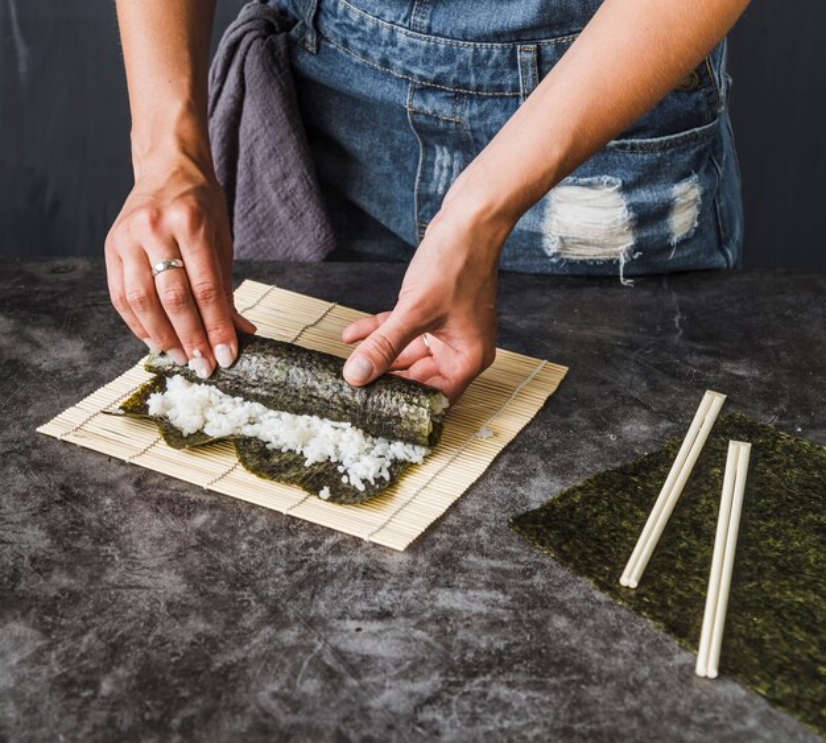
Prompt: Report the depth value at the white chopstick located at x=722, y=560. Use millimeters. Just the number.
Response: 846

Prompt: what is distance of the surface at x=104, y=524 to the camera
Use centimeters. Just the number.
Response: 88.0

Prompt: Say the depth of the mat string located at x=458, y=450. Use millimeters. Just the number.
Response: 946

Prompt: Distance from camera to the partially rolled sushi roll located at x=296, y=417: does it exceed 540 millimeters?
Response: yes

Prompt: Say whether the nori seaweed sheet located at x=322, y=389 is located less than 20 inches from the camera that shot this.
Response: no

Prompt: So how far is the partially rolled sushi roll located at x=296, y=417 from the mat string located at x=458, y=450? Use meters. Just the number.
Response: 0.104

